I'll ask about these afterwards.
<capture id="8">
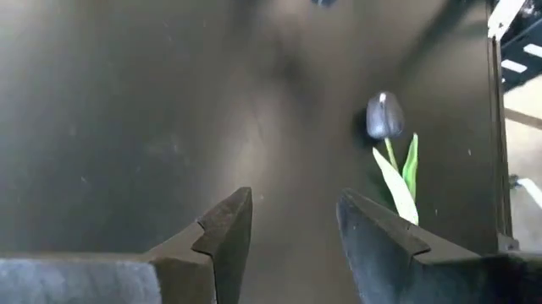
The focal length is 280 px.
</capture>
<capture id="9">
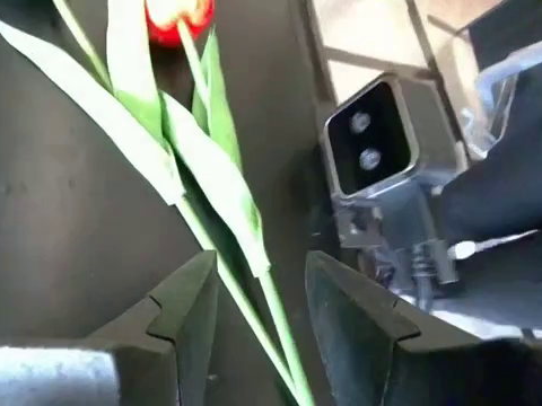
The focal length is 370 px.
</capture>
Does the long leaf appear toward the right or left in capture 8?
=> right
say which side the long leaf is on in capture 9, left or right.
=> left
